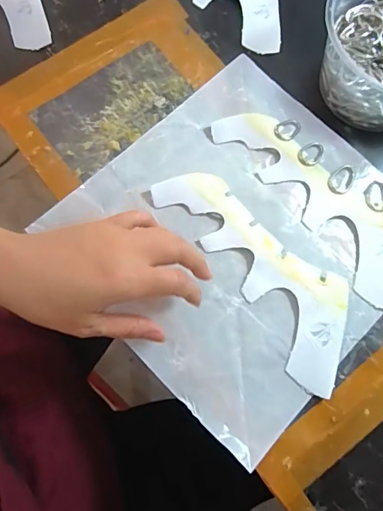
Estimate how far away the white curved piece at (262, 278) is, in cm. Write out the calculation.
Edges: (157, 182), (329, 398)
True size ≈ 23.6 cm
Size in the image = sqrt((329 - 157)^2 + (398 - 182)^2) = 276 px
Focal length ≈ 430 px
Distance = focal length * true size / size in the image = 430 * 23.6 / 276 = 36.8 cm
